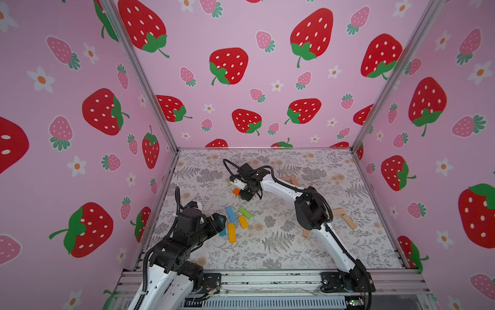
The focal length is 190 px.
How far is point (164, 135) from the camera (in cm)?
114.7
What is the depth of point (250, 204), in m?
0.978
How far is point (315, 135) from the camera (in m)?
1.201
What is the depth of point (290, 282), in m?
0.763
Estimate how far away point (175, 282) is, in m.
0.614
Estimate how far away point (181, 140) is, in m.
1.198
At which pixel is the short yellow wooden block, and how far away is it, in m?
(244, 224), 0.904 m
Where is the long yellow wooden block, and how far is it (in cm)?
(231, 226), 89.8 cm
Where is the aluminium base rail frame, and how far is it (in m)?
(258, 289), 0.739 m
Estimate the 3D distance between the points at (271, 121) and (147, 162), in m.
0.708
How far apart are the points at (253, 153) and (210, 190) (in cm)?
36.6
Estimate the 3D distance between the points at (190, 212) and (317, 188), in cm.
71.6
